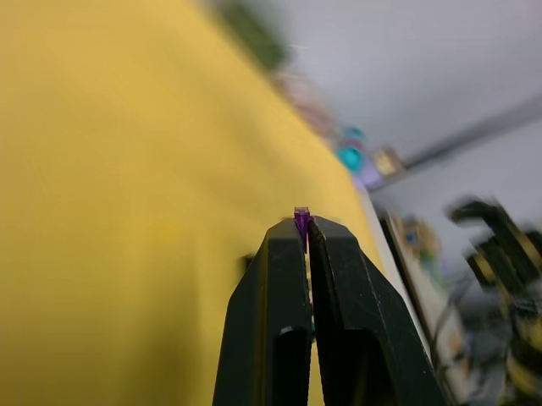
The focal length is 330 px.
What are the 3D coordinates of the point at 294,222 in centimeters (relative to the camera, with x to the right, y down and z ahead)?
(0.6, 0.6, 9.2)

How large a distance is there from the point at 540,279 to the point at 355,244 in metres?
0.28

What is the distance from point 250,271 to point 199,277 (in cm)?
13.8

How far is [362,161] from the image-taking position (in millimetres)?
797

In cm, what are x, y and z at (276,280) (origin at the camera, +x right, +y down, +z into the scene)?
(0.1, 1.6, 6.5)

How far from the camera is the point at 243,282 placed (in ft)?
0.23

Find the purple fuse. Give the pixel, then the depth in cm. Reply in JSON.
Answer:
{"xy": [301, 222], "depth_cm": 9.4}

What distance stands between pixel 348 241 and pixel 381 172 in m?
0.78

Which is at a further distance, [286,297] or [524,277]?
[524,277]

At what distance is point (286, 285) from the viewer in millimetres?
64

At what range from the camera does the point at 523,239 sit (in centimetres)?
27.9

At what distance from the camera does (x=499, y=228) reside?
0.29m

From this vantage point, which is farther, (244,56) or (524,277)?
(244,56)

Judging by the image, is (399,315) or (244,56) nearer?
(399,315)

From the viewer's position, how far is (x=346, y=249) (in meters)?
0.07

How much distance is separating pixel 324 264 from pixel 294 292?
1.1 centimetres

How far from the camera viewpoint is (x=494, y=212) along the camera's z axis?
0.30 m

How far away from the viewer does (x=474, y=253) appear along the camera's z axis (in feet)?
1.00
